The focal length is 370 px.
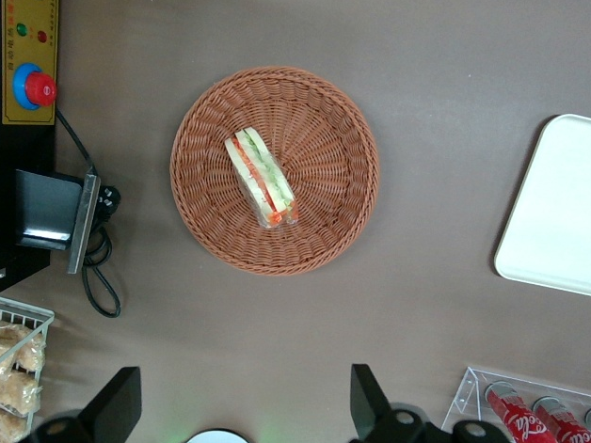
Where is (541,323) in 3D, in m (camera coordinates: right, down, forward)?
(0.422, 0.174, 0.618)

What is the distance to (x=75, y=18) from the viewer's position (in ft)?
1.704

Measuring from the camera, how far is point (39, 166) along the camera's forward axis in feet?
1.732

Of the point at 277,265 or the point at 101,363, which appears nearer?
the point at 277,265

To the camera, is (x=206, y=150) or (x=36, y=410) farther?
(x=36, y=410)

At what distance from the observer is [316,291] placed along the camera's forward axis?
61.3 centimetres

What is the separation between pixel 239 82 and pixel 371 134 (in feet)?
0.627

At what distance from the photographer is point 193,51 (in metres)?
0.527

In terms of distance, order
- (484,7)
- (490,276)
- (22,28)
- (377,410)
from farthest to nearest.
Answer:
1. (490,276)
2. (484,7)
3. (22,28)
4. (377,410)

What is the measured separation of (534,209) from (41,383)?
905 millimetres

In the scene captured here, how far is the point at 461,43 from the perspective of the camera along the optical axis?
519mm

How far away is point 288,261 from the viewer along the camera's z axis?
559 mm

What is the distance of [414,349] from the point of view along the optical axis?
635mm

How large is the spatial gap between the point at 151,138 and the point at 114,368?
41.9 centimetres

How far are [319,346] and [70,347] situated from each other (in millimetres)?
445

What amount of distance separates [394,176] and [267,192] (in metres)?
0.218

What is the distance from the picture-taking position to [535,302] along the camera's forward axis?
61.0 cm

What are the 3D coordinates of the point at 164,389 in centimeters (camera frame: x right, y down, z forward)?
(-24.1, 31.0, 66.6)

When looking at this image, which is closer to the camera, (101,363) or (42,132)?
(42,132)

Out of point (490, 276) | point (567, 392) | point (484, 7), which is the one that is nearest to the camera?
point (484, 7)

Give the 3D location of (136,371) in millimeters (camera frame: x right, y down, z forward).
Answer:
(-60, 57, 138)

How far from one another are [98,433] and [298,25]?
536mm

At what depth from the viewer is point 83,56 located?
0.531 meters
